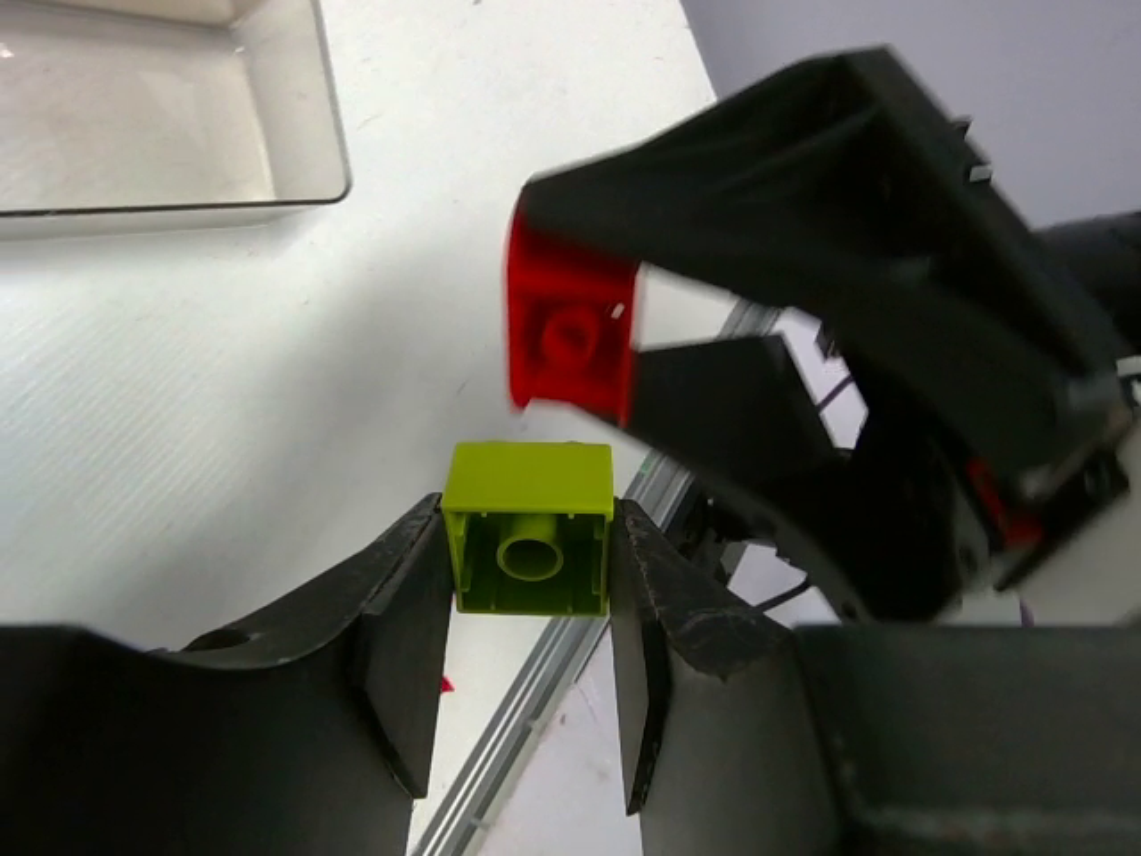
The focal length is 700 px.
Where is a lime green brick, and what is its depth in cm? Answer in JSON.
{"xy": [528, 507], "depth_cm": 12.6}
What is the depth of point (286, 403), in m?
0.313
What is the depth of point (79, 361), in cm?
25.5
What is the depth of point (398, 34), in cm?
34.4
